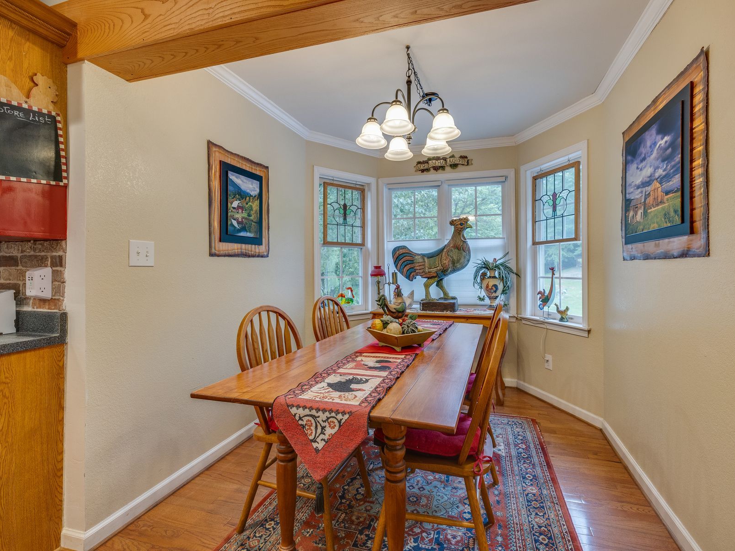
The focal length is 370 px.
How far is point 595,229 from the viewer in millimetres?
2717

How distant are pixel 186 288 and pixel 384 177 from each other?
2454 mm

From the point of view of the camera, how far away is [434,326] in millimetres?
2385

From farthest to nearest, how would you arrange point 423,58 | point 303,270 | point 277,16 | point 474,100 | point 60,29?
point 303,270, point 474,100, point 423,58, point 60,29, point 277,16

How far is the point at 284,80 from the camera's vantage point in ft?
8.20

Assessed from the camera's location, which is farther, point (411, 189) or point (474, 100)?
point (411, 189)

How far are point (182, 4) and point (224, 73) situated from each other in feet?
3.53

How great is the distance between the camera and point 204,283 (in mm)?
2255

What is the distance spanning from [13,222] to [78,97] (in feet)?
1.91

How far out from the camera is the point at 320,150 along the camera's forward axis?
11.6ft

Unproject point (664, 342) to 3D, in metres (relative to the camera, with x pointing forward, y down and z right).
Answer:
(1.68, 0.32, 1.41)

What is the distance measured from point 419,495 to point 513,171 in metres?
2.98

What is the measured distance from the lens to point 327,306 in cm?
254

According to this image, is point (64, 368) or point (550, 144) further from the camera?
point (550, 144)

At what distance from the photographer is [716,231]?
4.26ft

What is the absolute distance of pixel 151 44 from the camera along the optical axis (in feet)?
4.72

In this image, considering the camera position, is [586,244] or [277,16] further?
[586,244]

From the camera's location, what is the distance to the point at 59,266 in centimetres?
163

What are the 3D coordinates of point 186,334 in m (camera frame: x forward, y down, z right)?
(2.13, 0.34, -1.02)

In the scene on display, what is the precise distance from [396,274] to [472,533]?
2.44m

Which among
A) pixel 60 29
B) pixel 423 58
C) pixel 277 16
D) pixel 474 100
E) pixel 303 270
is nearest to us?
pixel 277 16

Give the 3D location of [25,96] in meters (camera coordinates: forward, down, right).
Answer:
(1.51, -0.71, -1.35)

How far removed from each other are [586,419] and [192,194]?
3150 mm
